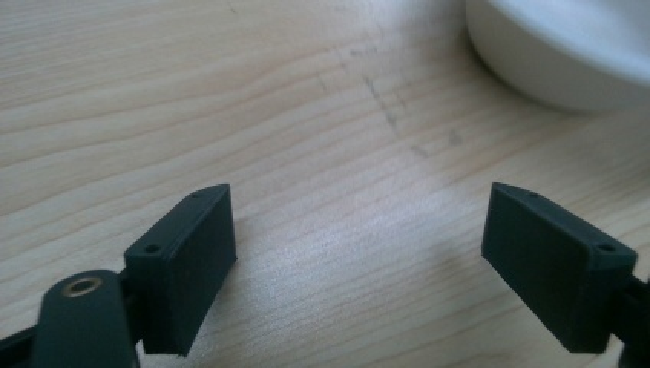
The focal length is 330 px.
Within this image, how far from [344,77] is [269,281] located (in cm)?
11.5

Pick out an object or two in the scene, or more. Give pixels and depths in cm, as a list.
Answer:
- table (322, 261): 14.1 cm

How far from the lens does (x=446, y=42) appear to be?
20.4 centimetres

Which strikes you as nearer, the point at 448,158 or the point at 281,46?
the point at 448,158

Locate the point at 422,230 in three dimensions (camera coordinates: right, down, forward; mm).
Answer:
(44, 21, 150)

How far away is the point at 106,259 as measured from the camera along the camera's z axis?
5.26 inches

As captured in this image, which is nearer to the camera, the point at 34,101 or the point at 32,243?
the point at 32,243

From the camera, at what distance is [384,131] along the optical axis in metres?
0.172

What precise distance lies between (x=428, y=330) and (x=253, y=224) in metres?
0.084

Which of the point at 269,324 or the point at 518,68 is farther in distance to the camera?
the point at 518,68

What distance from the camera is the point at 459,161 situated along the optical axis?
6.59 inches

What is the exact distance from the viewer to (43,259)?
13.1 cm

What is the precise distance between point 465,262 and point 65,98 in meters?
0.206

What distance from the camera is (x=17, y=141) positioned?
0.152 m

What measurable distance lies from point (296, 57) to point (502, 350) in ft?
0.563

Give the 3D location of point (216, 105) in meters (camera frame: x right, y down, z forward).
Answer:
(-0.055, -0.040, 0.169)

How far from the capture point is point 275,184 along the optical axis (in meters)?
0.154

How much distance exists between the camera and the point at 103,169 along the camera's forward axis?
0.150 metres
